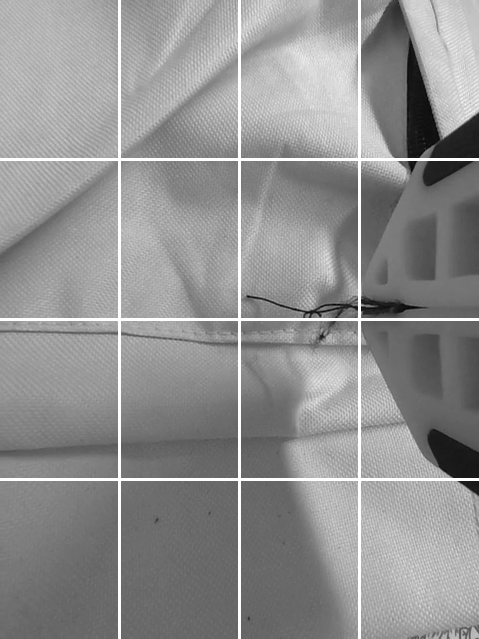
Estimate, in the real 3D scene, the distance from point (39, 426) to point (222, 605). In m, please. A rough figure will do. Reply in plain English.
Roughly 0.06 meters.

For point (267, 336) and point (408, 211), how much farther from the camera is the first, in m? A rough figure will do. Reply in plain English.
About 0.04 meters further away.

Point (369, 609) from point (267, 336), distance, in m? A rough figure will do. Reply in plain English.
They're about 0.07 meters apart.

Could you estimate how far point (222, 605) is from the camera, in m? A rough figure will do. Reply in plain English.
About 0.09 meters from the camera.

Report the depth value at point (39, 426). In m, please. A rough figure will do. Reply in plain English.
That's 0.09 meters.

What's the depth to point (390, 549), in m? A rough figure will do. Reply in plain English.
Looks like 0.10 meters.

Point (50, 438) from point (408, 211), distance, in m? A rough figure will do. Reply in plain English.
They're about 0.09 meters apart.

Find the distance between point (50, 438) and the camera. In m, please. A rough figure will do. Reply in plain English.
It's about 0.09 meters away.

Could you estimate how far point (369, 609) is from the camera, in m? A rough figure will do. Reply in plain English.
That's 0.10 meters.

